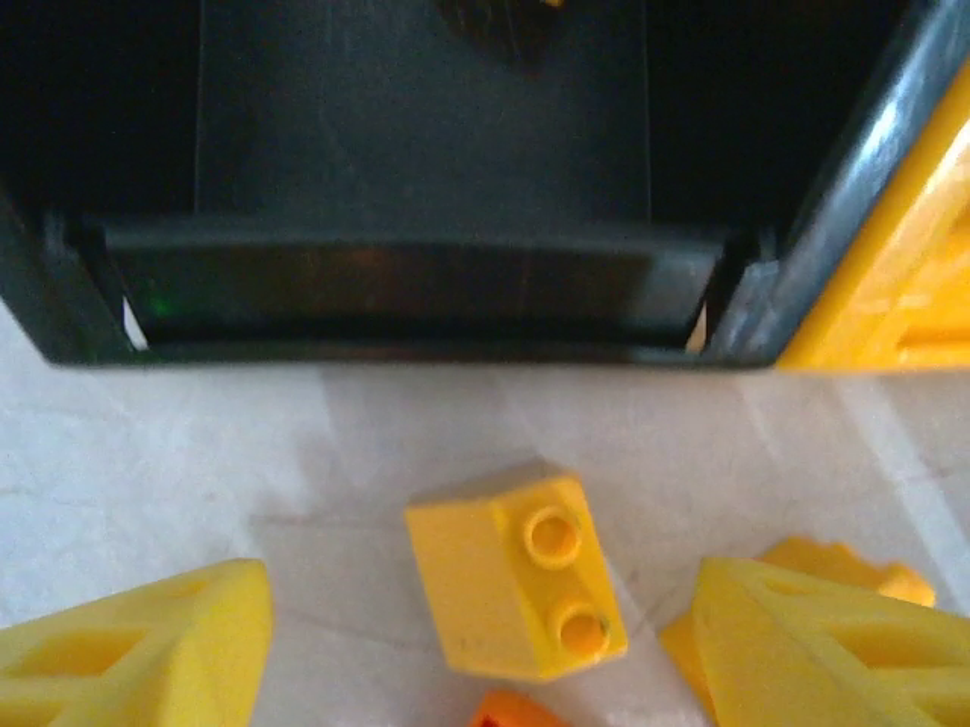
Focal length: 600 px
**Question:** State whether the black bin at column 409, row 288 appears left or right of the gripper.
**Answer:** Left, I think.

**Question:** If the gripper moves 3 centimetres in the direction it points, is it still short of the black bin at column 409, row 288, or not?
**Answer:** No.

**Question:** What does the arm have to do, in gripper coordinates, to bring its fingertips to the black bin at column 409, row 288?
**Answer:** The gripper should go 1.1 centimetres left, 4.3 centimetres up and 1.8 centimetres forward.

